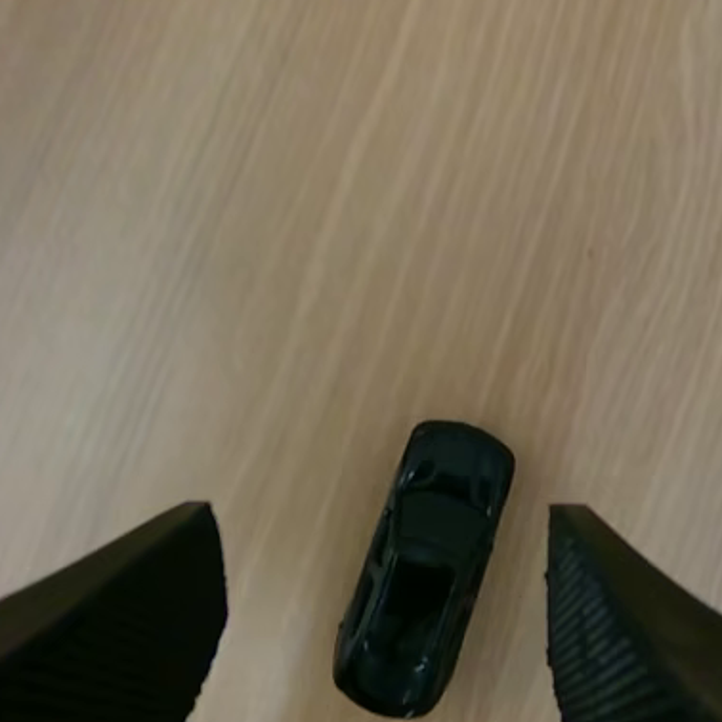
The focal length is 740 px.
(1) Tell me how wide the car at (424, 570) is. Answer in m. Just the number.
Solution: 0.026
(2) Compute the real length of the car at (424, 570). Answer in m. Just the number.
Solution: 0.068
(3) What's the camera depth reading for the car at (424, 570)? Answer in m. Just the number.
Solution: 0.166
